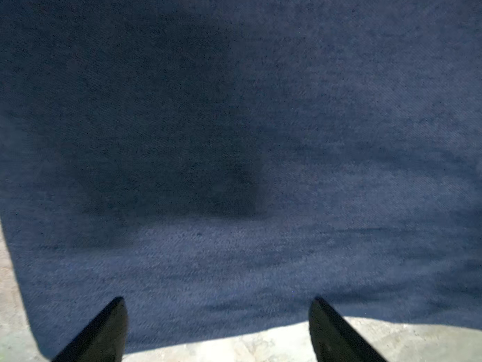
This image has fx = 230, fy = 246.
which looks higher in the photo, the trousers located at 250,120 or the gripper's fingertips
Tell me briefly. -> The trousers located at 250,120 is higher in the photo.
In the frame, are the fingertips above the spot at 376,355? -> Yes.
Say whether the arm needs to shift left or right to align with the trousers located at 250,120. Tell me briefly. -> Easy: right.
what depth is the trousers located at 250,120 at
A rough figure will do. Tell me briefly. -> Estimated at 119 mm.
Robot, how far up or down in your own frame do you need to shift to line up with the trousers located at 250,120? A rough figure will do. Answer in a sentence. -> It's 56 mm up.
